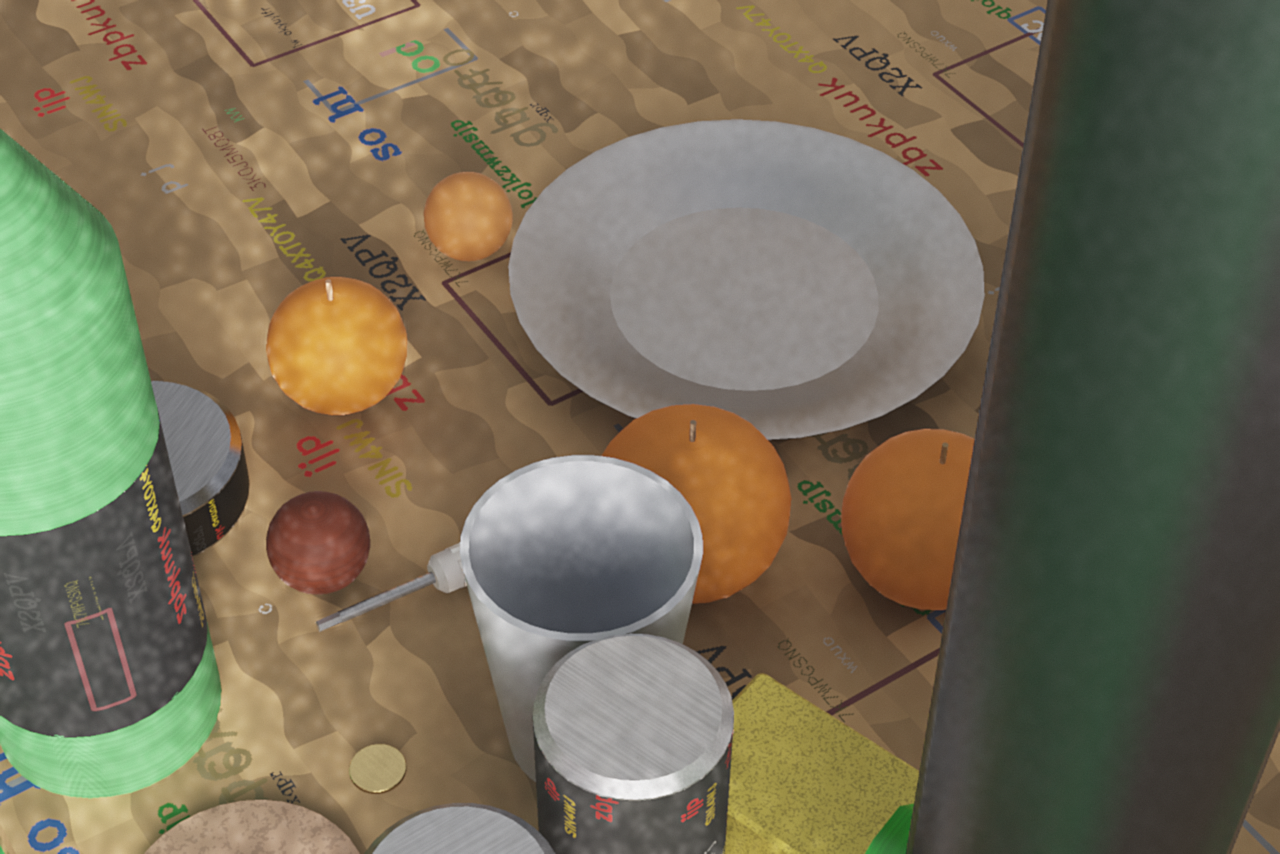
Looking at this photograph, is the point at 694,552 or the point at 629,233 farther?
the point at 629,233

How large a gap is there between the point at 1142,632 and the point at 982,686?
52 mm

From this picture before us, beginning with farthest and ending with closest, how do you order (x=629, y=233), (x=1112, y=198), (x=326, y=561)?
(x=629, y=233) > (x=326, y=561) > (x=1112, y=198)

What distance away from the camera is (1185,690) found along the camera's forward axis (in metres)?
0.396

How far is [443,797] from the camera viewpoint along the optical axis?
0.792m

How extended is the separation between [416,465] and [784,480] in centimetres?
17.6

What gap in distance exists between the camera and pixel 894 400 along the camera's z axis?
0.911 meters

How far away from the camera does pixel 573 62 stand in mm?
1115

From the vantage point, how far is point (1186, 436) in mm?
344

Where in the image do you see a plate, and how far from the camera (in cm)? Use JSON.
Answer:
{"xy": [747, 276], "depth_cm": 99.2}

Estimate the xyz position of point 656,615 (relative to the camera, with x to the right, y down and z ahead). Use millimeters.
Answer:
(6, 65, 708)

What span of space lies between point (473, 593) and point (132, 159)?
44.0 centimetres

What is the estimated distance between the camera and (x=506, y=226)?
986mm

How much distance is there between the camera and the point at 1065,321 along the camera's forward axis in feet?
1.128

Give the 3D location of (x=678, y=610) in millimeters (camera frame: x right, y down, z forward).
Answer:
(13, 64, 718)

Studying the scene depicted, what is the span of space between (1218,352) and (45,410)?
16.61 inches

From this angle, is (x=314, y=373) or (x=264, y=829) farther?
(x=314, y=373)

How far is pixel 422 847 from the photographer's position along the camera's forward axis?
636 millimetres

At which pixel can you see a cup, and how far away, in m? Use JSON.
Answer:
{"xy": [573, 571], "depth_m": 0.793}
